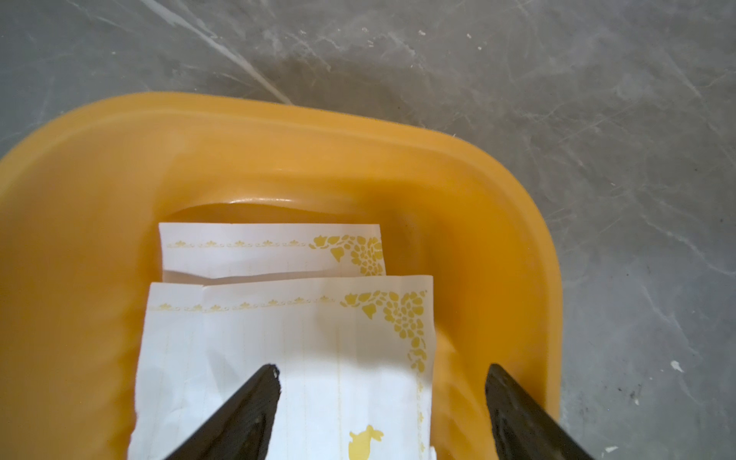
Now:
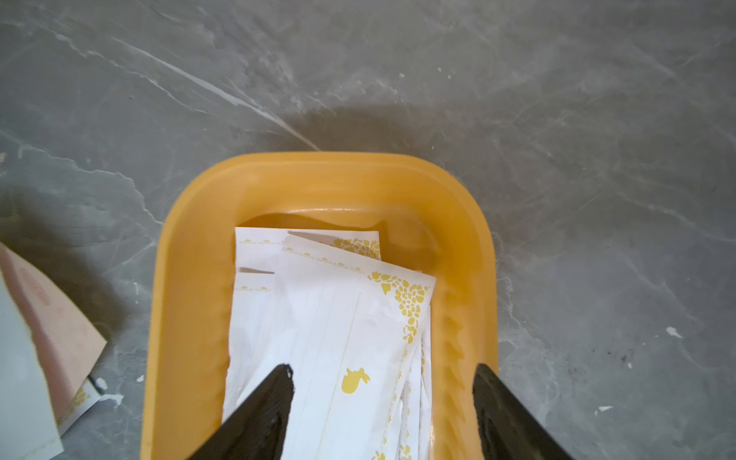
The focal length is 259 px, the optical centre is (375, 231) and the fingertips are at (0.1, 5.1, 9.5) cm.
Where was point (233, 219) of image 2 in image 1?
[153, 204]
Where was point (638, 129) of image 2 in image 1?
[665, 148]
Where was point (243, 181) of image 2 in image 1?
[182, 141]
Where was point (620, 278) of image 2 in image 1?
[635, 307]
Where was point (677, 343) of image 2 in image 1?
[678, 377]
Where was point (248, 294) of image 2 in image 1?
[173, 316]
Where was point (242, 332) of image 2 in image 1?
[159, 374]
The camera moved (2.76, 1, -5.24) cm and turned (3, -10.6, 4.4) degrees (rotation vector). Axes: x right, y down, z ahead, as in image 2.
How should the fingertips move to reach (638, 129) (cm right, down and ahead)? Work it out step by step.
Match in image 1: (665, 148)
Lens distortion: small
Corrected for the turn = (665, 148) rotated by (-3, 10.6, -4.4) degrees = (784, 112)
Shift in x = 784 - 638 = 146 px
Pixels from centre = 784 - 375 = 409 px
Depth = (focal length · move right - pixels from centre · move ahead) / shift = (259 · 2.76 - 409 · (-5.24)) / 146 = (714.84 - (-2143.16)) / 146 = 2858 / 146 = 19.6 cm
Right of the camera ≈ 19.9 cm
Down from the camera ≈ -7.3 cm
Offset = (right, down, depth) - fingertips = (19.9, -7.3, 19.6) - (0.1, 5.1, 9.5) = (19.8, -12.4, 10.1) cm
Between the fingers? no
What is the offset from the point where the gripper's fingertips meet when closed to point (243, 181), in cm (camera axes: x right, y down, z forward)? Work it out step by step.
Match in image 1: (182, 141)
Lens distortion: small
Corrected for the turn = (182, 141) rotated by (-3, 10.6, -4.4) degrees = (245, 176)
Shift in y = 176 - 181 = -5 px, too small to triangulate
Estimated depth ≈ 14.6 cm
Right of the camera ≈ -7.5 cm
Down from the camera ≈ -2.6 cm
Offset = (right, down, depth) - fingertips = (-7.5, -2.6, 14.6) - (0.1, 5.1, 9.5) = (-7.6, -7.7, 5.1) cm
Between the fingers? no
